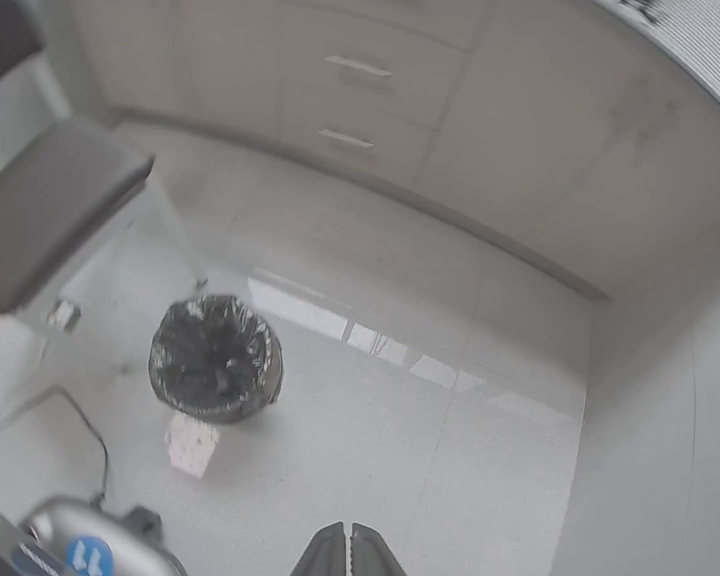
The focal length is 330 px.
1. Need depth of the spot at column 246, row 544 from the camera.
59.1 centimeters
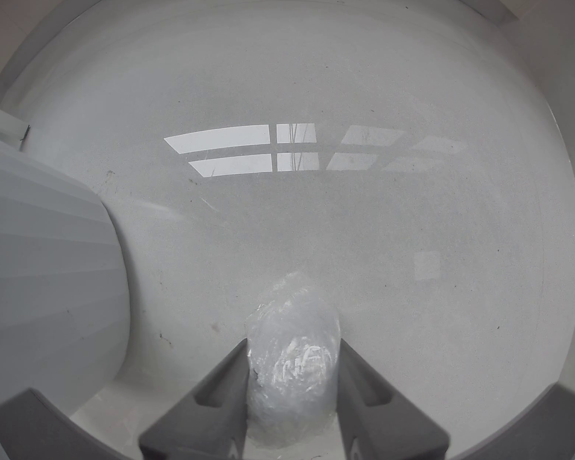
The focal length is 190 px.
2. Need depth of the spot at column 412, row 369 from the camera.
10.1 centimeters
